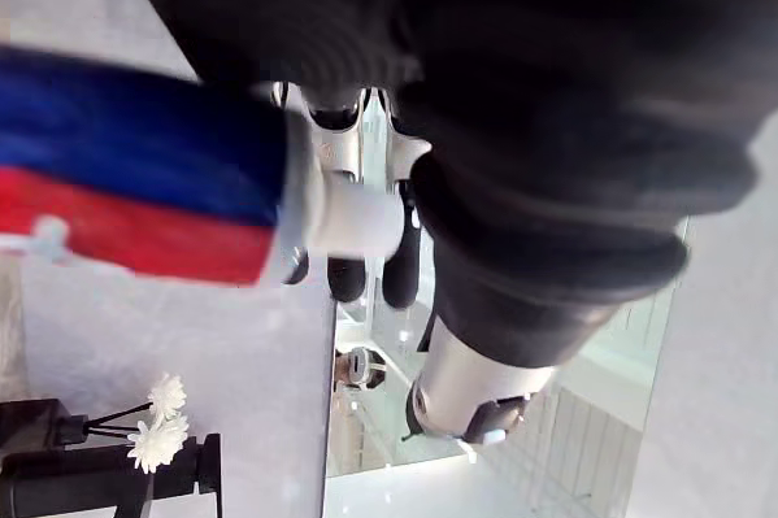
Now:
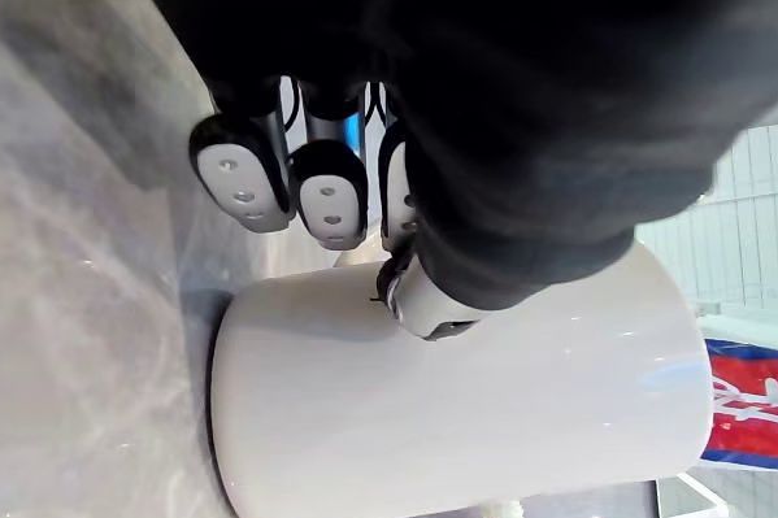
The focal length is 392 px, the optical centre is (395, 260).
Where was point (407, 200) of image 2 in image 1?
moved
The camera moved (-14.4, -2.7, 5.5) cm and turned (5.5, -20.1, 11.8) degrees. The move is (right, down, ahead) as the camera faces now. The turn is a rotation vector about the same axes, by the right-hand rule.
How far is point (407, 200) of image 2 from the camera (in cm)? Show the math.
Same point in image 1: it moved, so can't triangulate
Depth by eye ≈ 9.6 cm
